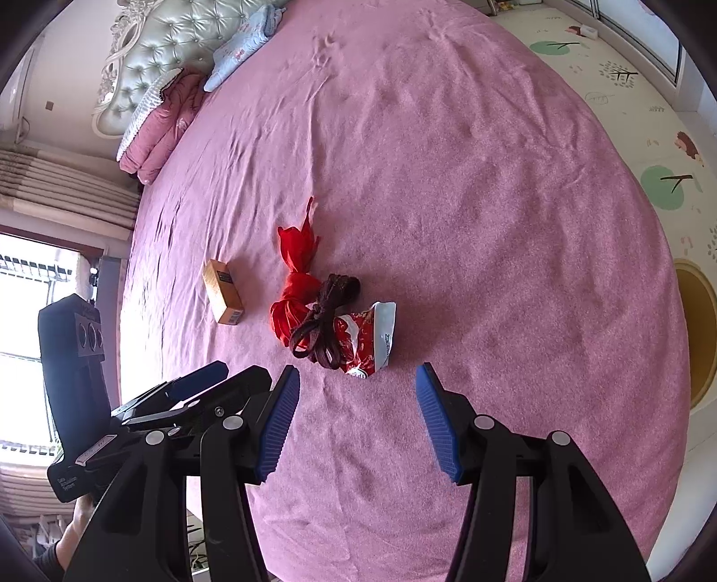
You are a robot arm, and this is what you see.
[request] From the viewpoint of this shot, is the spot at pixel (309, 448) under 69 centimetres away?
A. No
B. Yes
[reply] B.
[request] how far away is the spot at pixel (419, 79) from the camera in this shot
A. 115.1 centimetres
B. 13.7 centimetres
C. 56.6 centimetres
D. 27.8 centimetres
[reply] D.
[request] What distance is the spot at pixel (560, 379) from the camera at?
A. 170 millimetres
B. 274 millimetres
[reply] A.
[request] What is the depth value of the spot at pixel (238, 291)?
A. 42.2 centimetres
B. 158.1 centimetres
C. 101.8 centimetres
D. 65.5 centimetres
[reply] A.
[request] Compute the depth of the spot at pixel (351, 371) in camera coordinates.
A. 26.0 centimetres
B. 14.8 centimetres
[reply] A.
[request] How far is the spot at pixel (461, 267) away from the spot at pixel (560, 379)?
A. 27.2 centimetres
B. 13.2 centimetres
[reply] B.
